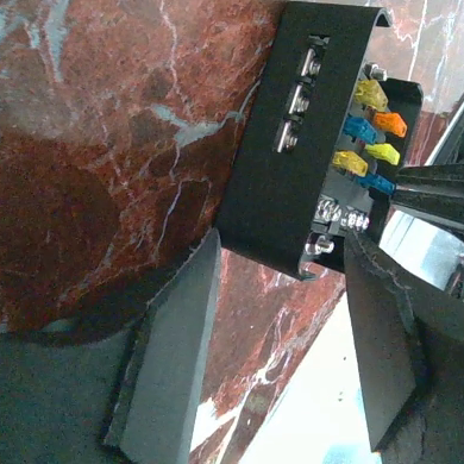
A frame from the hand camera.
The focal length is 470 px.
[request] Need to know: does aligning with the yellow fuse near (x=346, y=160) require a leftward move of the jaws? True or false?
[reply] false
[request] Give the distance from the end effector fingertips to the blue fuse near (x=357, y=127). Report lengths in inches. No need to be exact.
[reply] 2 inches
